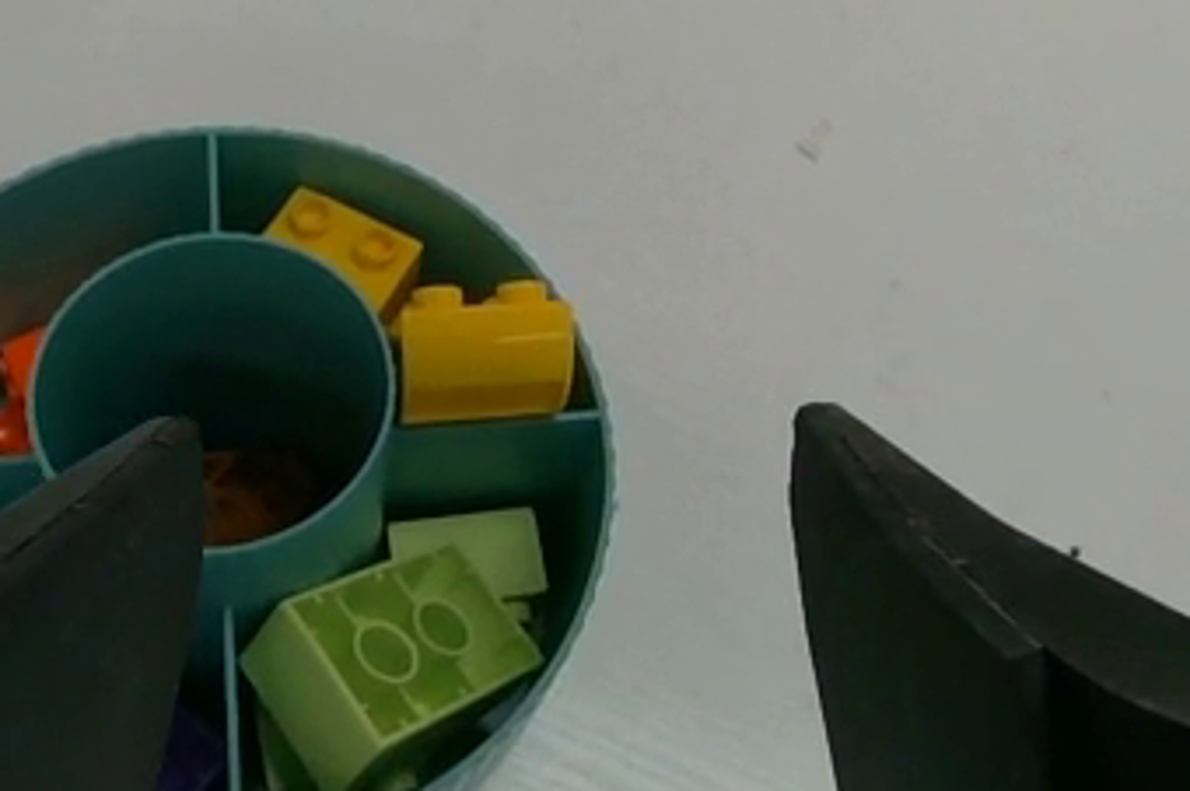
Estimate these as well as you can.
I need to know whether the lime green brick at (393, 652) is narrow enough for fingers that open to 2 cm. Is it? No.
Vertically in the frame, which direction is the lime green brick at (393, 652) from the central cup: down or up? down
which way would the central cup have to go, left or right, to be in the middle of the frame horizontally? right
Without touching the camera, which way should the lime green brick at (393, 652) be moved sideways so that it's centred horizontally in the frame? right
